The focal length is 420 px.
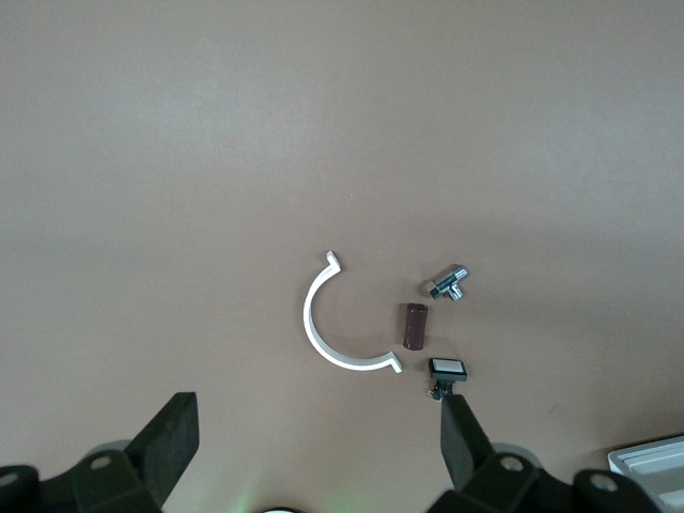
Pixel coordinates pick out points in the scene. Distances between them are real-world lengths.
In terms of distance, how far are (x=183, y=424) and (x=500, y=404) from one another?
1.921ft

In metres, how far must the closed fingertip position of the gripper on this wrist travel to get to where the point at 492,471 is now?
0.078

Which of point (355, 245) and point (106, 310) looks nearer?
point (355, 245)

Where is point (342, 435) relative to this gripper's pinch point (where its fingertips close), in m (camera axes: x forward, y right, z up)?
(0.481, 0.006, -0.210)

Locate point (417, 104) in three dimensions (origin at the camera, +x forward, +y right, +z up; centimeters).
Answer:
(53.4, 9.3, 20.3)

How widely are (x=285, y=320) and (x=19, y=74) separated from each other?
1.589 ft

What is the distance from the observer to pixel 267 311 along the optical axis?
605mm

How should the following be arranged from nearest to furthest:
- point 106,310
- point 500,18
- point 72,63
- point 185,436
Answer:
point 185,436
point 500,18
point 72,63
point 106,310

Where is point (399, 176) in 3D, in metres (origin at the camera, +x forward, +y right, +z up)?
(0.555, 0.072, 0.113)

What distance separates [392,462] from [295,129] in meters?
0.522

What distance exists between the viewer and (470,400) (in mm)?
622

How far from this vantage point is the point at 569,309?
58.5 centimetres

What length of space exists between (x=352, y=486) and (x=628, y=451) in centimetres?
42.4

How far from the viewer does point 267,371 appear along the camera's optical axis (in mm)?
626

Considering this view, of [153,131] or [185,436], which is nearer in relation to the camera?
[185,436]

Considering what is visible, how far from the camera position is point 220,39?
526 millimetres

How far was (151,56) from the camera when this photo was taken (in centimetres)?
53.5

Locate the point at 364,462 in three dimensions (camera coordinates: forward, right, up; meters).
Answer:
(0.654, 0.031, -0.319)

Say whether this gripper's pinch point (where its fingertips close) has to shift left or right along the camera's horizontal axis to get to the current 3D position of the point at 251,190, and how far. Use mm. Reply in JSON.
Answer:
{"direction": "left", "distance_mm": 118}

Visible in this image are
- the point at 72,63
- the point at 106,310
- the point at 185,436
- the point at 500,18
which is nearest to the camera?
the point at 185,436

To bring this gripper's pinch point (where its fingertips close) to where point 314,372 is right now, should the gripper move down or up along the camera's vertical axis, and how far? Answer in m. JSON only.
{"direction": "down", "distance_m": 0.105}

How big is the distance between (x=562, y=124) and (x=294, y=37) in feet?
1.187

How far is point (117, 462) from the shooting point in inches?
4.23

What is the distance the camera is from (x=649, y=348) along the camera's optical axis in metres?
0.593

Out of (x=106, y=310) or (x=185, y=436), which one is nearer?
(x=185, y=436)

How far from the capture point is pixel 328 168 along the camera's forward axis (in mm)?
557

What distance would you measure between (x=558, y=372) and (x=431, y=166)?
0.357 metres
